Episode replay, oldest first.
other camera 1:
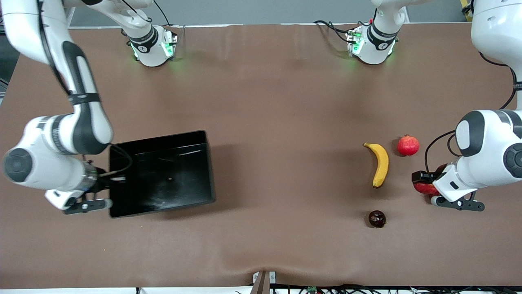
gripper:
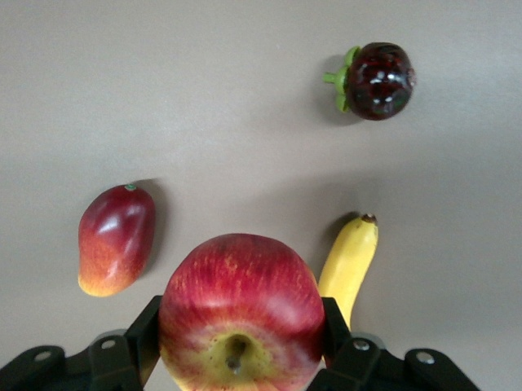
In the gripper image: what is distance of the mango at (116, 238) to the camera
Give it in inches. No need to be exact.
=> Seen from the camera, the mango at (116, 238) lies at a depth of 11 in.
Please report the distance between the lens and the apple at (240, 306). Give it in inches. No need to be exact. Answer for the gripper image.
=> Looking through the camera, the apple at (240, 306) is about 4 in away.
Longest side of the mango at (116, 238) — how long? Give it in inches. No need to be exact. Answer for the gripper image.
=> Lengthwise, the mango at (116, 238) comes in at around 4 in.
